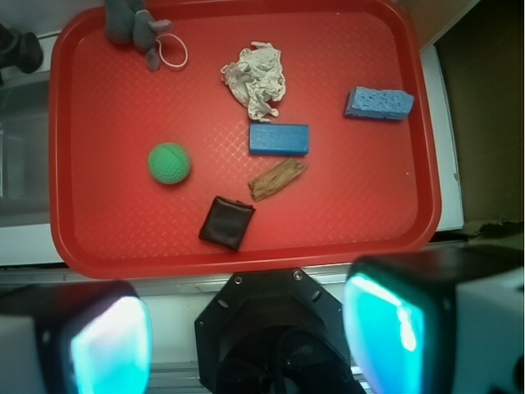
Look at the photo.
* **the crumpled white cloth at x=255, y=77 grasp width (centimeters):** 5.7
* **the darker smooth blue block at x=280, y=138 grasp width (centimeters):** 3.2
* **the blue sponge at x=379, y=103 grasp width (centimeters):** 3.0
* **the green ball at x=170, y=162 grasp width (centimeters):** 4.1
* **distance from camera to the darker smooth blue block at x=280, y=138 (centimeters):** 27.9
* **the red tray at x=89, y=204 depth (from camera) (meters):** 0.284
